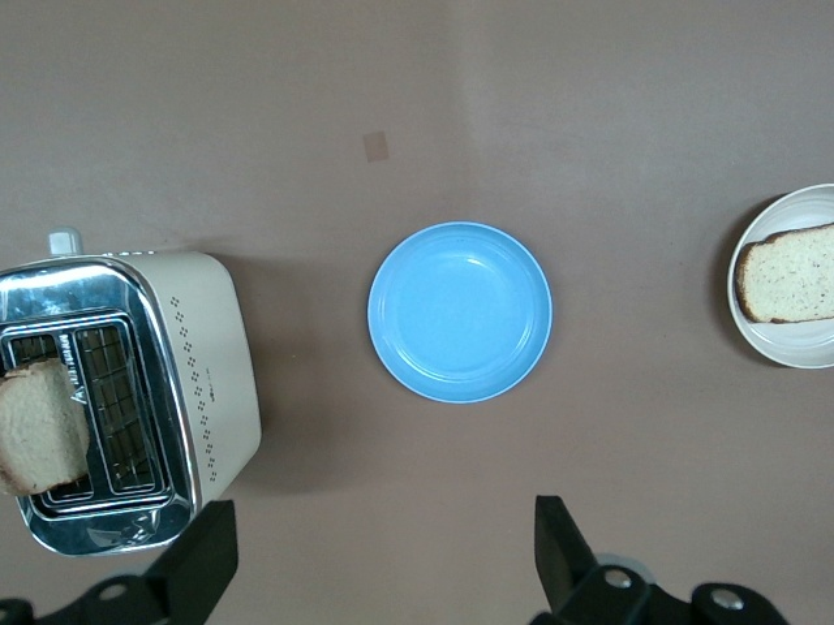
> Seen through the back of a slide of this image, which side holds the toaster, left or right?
right
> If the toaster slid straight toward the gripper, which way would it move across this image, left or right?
right
